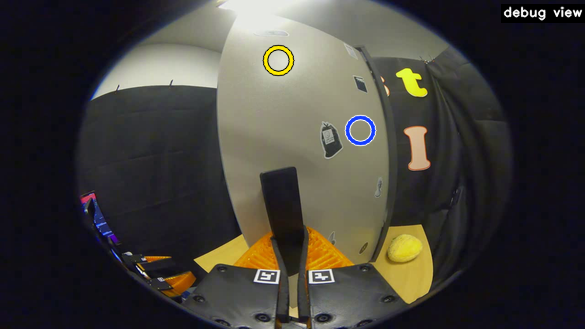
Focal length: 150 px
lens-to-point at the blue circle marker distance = 21.8 cm
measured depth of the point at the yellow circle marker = 13.5 cm
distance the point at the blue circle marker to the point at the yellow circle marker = 17.4 cm
